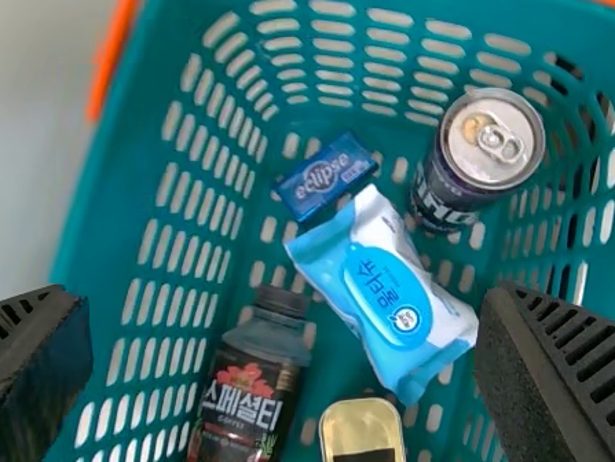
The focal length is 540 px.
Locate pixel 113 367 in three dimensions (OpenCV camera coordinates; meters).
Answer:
(-0.106, 0.075, 0.291)

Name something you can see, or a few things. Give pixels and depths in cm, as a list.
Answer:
- small blue box (325, 178): 41.5 cm
- can (478, 160): 28.1 cm
- round-shouldered dark bottle (245, 413): 35.1 cm

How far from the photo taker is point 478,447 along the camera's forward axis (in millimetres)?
344

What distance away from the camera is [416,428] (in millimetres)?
404

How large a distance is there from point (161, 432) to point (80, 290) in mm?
157

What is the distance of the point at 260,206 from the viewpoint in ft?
1.432

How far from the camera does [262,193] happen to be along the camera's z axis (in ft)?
1.433

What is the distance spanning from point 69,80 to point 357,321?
0.826 feet

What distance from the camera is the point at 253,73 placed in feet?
1.196

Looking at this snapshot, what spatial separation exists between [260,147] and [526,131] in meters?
0.207

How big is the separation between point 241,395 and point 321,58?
0.231m

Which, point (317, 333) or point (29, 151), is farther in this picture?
point (317, 333)

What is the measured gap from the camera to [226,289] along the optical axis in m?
0.412

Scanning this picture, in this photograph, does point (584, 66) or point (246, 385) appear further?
point (246, 385)

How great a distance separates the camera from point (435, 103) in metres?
0.383

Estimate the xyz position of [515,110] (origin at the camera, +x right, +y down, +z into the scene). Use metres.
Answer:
(0.109, -0.063, 0.282)

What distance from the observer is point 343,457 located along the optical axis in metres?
0.360

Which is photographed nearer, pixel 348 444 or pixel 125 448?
pixel 125 448
